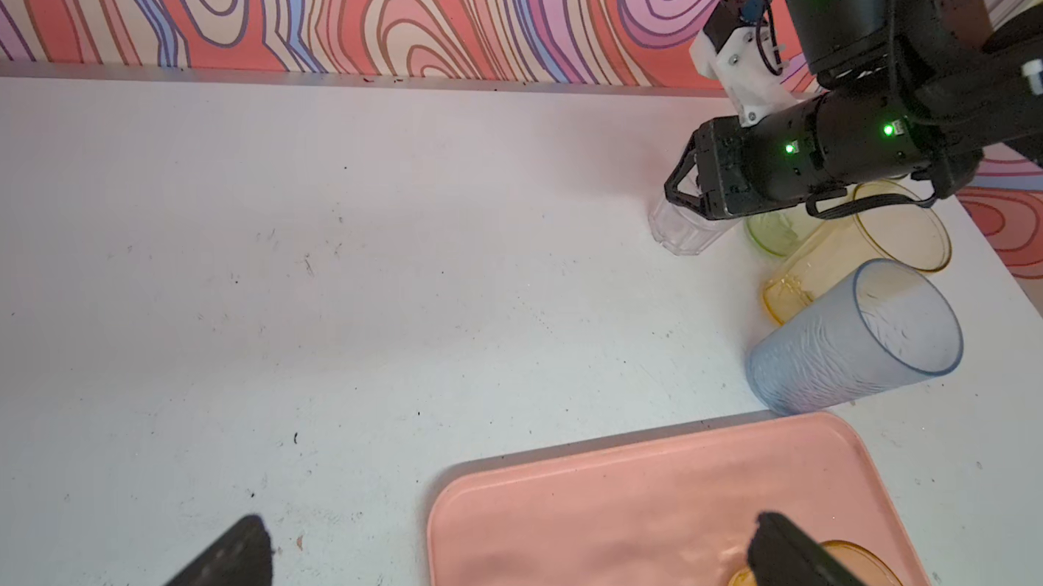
**Question:** Measured against the salmon-pink tray at (582, 538), does the ribbed blue-grey plastic tumbler sit left or right in the frame?
Options: left | right
**Answer:** right

**Question:** Is the ribbed blue-grey plastic tumbler more than 4 cm wide from edge to edge?
Options: No | Yes
**Answer:** Yes

**Question:** Against the salmon-pink tray at (582, 538), is the ribbed blue-grey plastic tumbler down or up in the picture?
Options: up | down
**Answer:** up

